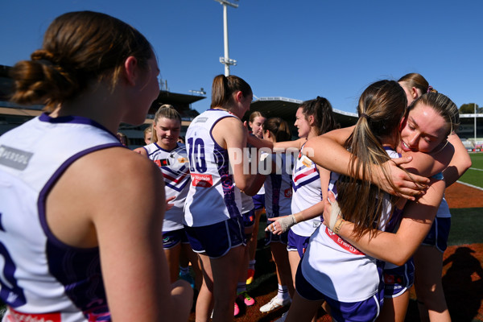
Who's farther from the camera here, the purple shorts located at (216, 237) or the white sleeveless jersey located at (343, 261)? the purple shorts
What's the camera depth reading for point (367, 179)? 984mm.
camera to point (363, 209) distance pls 1030mm, roughly.
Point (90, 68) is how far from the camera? 667mm, roughly.
